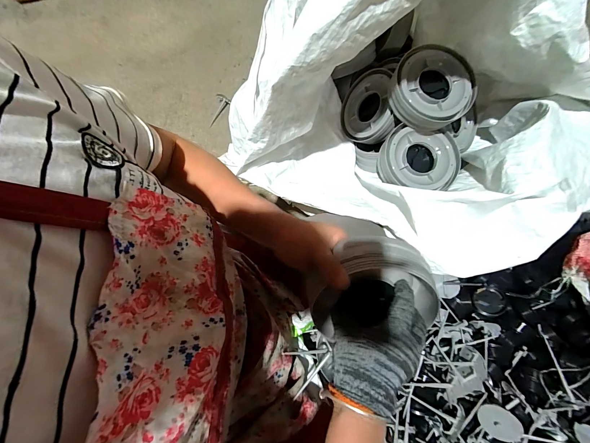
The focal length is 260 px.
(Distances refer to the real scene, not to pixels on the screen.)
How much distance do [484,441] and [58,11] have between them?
6.887 feet

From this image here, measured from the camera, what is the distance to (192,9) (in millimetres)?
1150

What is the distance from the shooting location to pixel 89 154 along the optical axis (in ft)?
0.630

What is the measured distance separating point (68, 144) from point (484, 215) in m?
0.555

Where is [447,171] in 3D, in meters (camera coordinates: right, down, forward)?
(0.319, -0.105, 0.544)

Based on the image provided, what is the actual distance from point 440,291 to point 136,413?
0.632 metres

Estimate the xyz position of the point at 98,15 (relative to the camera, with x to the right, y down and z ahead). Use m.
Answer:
(-0.869, -0.910, 1.144)

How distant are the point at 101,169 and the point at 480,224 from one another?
0.534m

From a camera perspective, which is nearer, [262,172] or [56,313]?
[56,313]

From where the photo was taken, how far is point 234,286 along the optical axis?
32.0cm

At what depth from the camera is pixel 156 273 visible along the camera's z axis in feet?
0.724

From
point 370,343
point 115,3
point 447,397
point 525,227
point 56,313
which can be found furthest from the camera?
point 115,3

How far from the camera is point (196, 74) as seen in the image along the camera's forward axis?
1040 mm

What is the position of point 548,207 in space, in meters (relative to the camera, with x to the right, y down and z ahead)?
(0.413, -0.023, 0.422)

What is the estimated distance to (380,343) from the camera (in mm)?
251

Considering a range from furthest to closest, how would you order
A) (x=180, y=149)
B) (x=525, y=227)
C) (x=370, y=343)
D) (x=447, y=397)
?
(x=447, y=397)
(x=525, y=227)
(x=180, y=149)
(x=370, y=343)

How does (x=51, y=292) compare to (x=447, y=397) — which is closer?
(x=51, y=292)

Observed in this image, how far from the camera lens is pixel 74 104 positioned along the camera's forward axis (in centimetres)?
20.9

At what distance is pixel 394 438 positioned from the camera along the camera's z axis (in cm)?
53.0

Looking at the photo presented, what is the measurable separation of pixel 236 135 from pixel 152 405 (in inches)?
26.61

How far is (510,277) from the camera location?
0.653m

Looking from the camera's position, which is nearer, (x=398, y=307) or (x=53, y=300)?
(x=53, y=300)

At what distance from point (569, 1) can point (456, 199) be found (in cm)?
28.9
